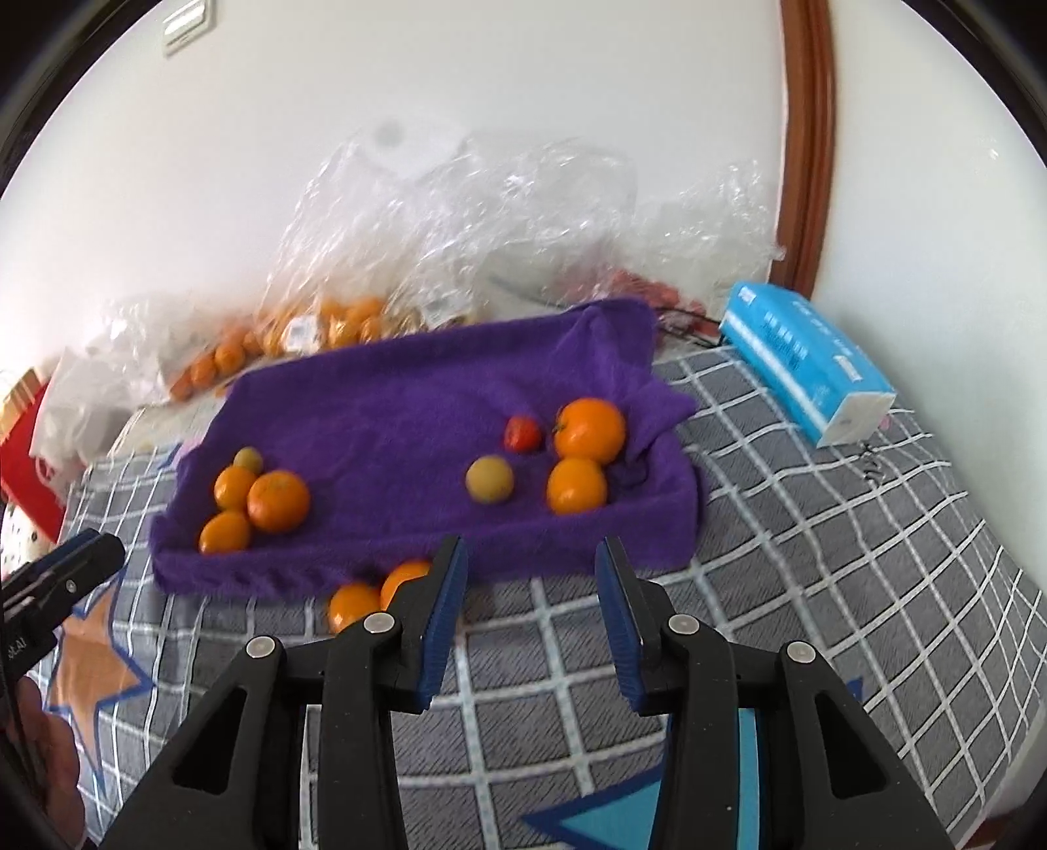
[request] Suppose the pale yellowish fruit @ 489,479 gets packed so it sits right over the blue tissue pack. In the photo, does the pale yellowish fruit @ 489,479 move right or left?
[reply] right
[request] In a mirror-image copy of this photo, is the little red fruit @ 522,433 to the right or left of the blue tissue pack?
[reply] right
